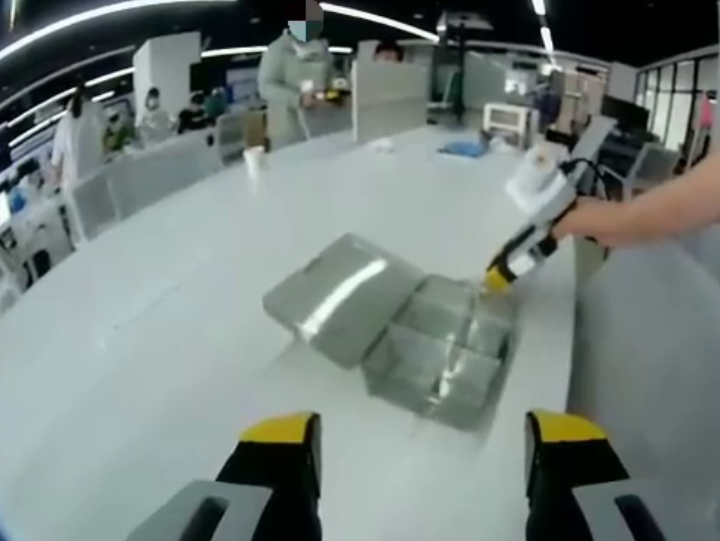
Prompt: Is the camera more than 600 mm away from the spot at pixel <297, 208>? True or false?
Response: true

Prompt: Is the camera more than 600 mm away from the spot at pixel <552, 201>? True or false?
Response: false

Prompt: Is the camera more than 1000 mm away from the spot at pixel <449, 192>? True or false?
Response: false

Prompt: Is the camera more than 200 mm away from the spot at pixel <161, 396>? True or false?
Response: true

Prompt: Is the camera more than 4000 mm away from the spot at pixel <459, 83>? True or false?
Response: false

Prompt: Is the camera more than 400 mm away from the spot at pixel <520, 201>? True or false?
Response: false

